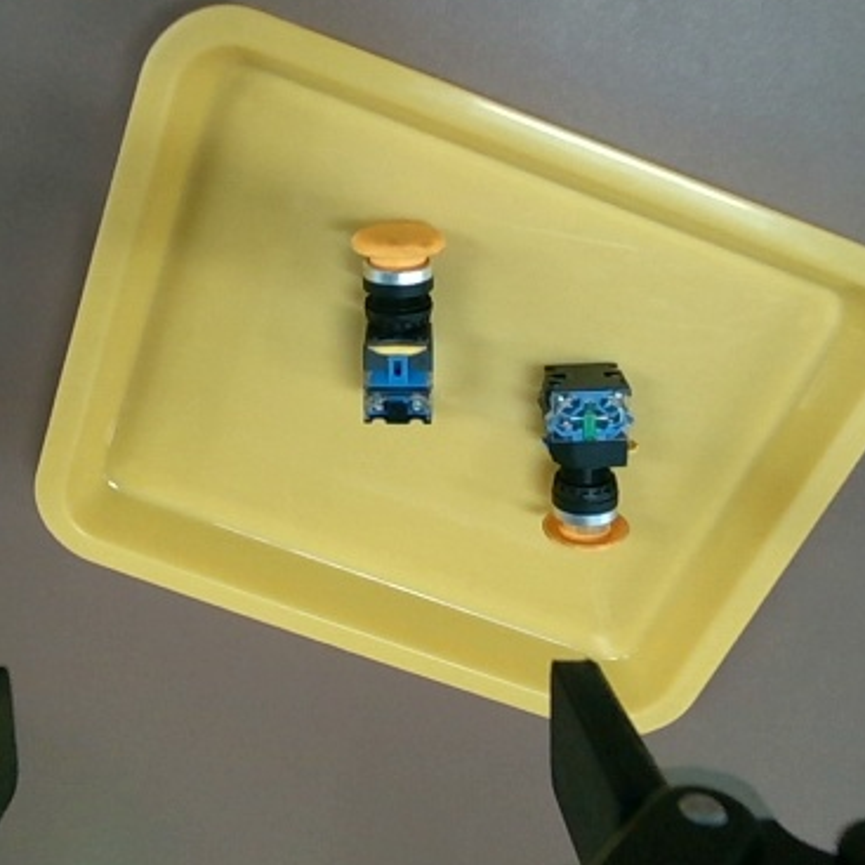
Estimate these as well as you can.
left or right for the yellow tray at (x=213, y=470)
Left.
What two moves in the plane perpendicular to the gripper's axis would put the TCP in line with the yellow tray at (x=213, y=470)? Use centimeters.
Left by 4.9 centimeters; down by 3.4 centimeters.
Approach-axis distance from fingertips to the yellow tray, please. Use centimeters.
~28.0 centimeters.
